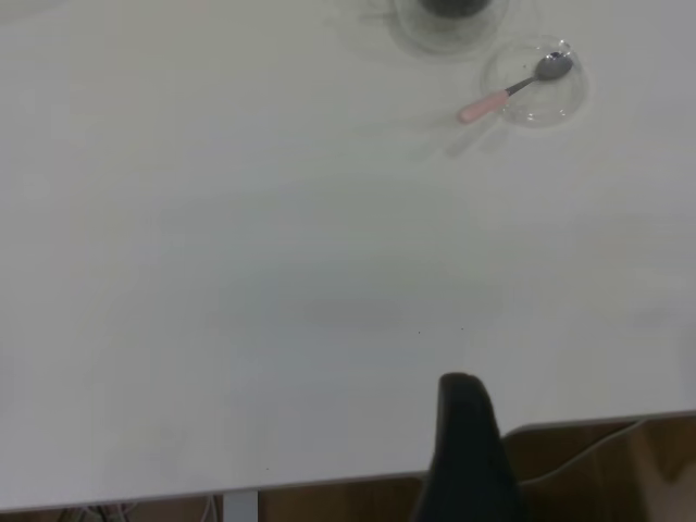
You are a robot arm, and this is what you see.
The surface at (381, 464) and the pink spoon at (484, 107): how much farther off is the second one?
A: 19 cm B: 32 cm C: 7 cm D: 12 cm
D
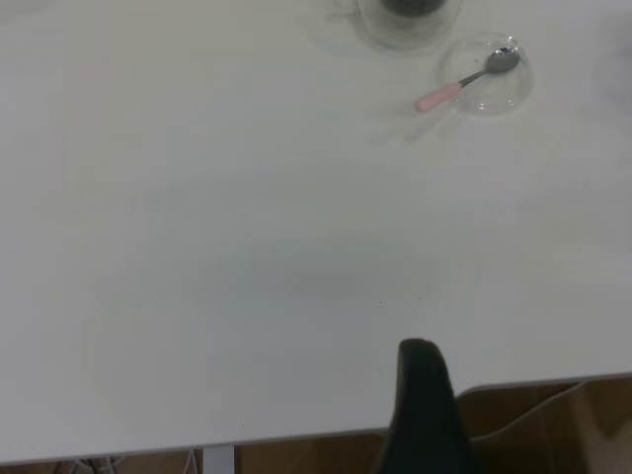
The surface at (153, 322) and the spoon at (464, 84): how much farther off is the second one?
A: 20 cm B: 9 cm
B
